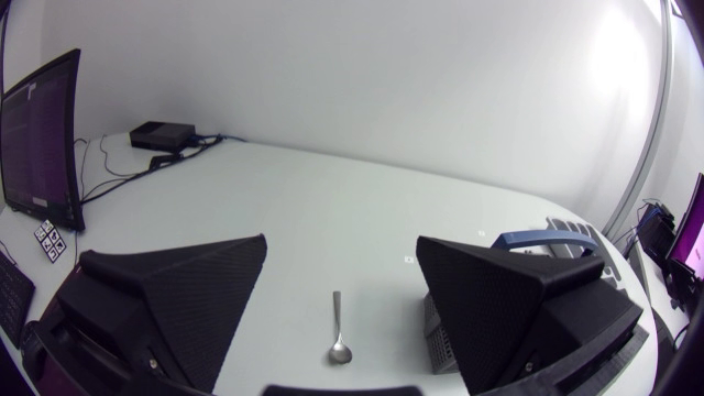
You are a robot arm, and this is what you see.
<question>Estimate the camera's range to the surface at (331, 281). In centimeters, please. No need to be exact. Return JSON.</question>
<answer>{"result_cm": 38}</answer>
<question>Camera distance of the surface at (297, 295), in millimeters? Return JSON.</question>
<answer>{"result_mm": 349}</answer>
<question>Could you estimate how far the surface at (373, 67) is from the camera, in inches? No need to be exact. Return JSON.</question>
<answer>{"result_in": 25}</answer>
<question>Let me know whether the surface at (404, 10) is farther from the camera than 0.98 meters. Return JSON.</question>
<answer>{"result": false}</answer>
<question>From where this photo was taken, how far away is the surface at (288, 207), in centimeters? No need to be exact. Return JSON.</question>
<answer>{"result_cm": 53}</answer>
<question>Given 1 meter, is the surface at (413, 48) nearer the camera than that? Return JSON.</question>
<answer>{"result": true}</answer>
